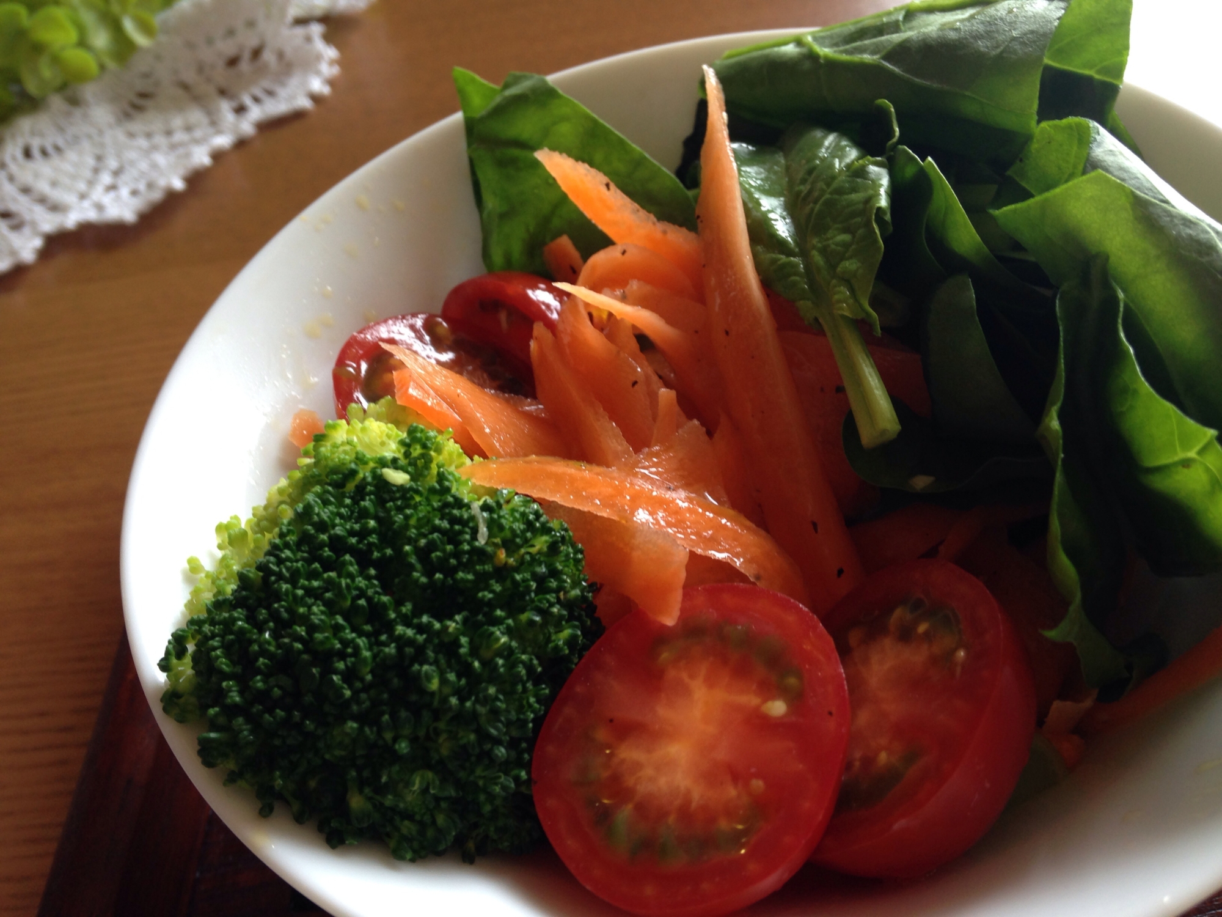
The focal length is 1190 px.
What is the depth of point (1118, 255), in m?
0.118
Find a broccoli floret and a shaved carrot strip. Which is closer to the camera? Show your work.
Broccoli floret: pixel (384, 645), depth ≈ 10.9 cm
Shaved carrot strip: pixel (766, 379), depth ≈ 13.0 cm
Compare the depths: 10.9 < 13.0
Closer: broccoli floret
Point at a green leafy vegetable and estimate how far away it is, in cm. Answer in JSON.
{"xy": [1081, 500], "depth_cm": 11.7}
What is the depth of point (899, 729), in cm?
11.4
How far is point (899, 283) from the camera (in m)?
0.136
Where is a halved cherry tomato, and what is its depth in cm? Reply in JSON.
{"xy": [925, 719], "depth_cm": 11.2}
